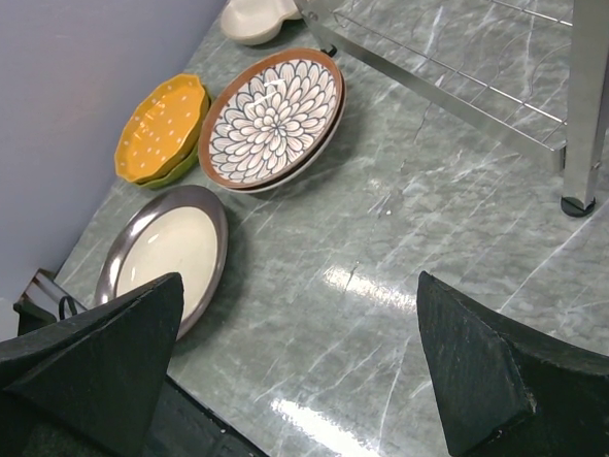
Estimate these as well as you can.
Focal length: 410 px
**From the camera's point of view, is the surface at (296, 411) more than 70 cm away?**
No

**How far back from the lens is the surface at (332, 182)?**
The camera is 46.2 cm from the surface at (332, 182).

**Tell me: the surface at (352, 338) or the surface at (598, 28), which is nearer the camera?**
Closer: the surface at (598, 28)

**How far does the camera sit from the surface at (252, 311)?**
The depth is 43.9 cm.

